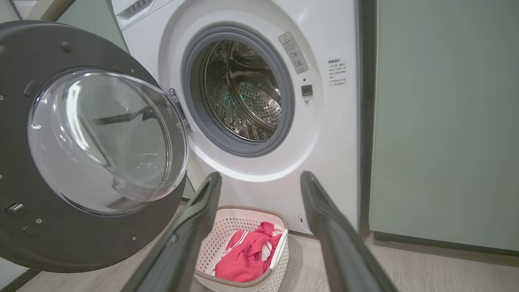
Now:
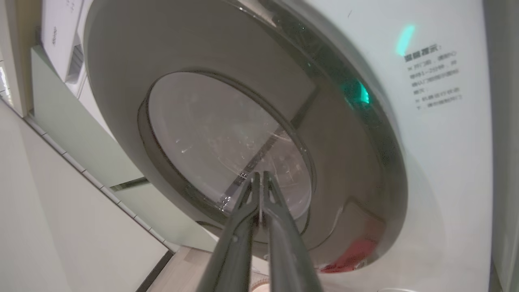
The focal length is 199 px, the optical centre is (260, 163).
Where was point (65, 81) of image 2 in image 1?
[117, 14]
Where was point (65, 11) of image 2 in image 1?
out of view
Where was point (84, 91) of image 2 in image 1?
[130, 26]
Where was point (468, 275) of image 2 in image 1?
[348, 196]
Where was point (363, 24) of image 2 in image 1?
[315, 42]
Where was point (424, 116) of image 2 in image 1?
[332, 90]
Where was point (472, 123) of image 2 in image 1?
[349, 96]
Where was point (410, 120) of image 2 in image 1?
[327, 91]
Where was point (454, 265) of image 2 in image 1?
[341, 188]
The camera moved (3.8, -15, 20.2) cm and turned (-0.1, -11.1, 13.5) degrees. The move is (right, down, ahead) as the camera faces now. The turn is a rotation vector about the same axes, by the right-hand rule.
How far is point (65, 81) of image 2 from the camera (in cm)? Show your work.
Match in image 1: (117, 14)
Lens distortion: too large to triangulate
Depth ≈ 42.0 cm
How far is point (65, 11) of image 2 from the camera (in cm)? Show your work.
Match in image 1: out of view, so can't triangulate
Depth ≈ 29.9 cm
